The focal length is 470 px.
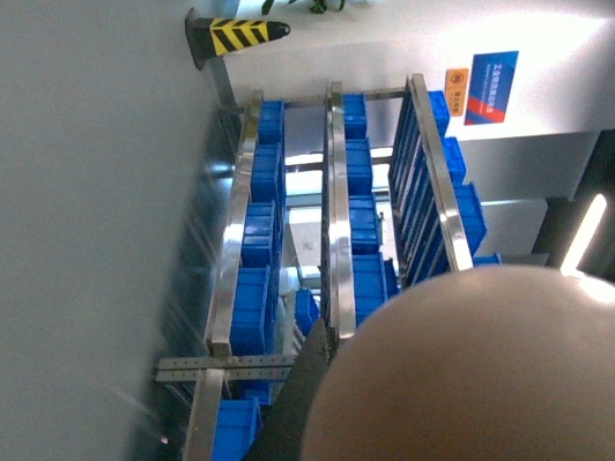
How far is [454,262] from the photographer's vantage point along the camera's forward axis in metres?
2.011

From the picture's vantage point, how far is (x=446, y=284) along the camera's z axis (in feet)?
0.285

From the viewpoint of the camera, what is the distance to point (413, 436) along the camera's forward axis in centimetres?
6.8

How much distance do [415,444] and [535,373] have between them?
0.068ft

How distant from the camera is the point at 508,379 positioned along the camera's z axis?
0.226 feet

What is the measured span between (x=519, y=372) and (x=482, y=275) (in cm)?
2.1

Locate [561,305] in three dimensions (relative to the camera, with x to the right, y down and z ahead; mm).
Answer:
(42, 12, 76)

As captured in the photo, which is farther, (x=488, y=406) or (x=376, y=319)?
(x=376, y=319)

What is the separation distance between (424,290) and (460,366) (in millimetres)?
18

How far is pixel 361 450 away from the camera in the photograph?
0.071m

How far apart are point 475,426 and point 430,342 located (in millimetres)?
15

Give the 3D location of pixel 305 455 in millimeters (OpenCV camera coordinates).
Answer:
(0, 39, 80)

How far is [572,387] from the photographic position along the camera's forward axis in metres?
0.067

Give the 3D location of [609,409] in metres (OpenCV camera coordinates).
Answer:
(0.042, 0.025, 0.064)

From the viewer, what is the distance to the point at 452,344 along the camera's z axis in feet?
0.247

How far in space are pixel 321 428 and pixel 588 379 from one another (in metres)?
0.042

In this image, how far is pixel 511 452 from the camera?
6.3cm

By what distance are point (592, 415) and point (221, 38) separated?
2.919 metres

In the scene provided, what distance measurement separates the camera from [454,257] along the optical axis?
79.84 inches
